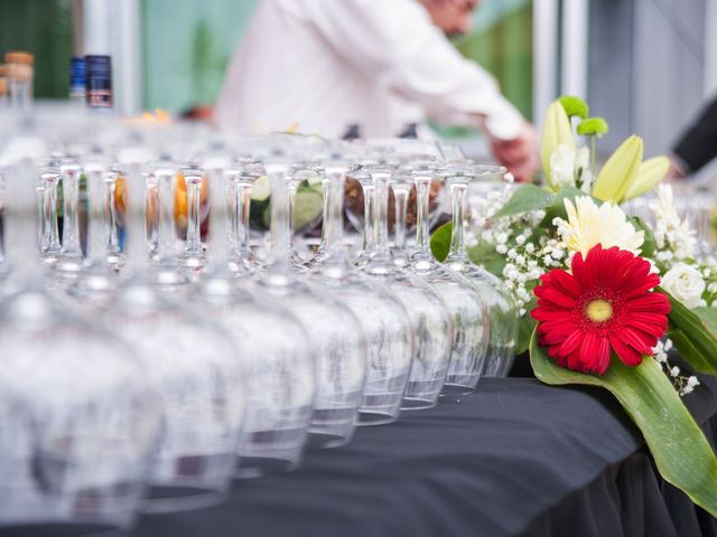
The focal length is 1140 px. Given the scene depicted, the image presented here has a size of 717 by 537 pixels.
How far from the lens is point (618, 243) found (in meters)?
1.23

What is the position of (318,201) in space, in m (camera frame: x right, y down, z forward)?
(-0.05, -0.08, 1.36)

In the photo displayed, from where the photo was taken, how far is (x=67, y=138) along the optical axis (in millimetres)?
655

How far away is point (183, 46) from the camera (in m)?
4.57

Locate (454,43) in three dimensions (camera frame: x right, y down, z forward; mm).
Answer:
(486, -1145, 5805)

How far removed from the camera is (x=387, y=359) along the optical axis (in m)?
0.92

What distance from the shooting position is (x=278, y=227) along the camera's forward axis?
813 mm

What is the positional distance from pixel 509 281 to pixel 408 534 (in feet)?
2.19

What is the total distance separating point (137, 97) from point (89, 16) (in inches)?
17.4

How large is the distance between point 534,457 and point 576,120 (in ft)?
15.4

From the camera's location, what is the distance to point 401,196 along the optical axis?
102cm

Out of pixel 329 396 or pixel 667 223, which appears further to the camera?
pixel 667 223

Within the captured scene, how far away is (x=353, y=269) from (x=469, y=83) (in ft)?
6.93

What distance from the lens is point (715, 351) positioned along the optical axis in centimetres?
130

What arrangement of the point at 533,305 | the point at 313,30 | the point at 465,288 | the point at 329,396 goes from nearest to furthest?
the point at 329,396
the point at 465,288
the point at 533,305
the point at 313,30

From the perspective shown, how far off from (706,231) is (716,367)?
92 centimetres

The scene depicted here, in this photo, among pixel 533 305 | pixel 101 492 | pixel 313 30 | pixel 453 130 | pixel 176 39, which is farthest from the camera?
pixel 453 130

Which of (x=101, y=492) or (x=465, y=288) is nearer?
(x=101, y=492)

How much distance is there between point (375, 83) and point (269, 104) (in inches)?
11.5

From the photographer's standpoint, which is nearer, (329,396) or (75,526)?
(75,526)

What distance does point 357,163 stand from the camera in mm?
971

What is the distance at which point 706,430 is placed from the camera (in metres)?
1.43

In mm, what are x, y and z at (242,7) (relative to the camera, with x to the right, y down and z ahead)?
(-473, -1068, 4672)
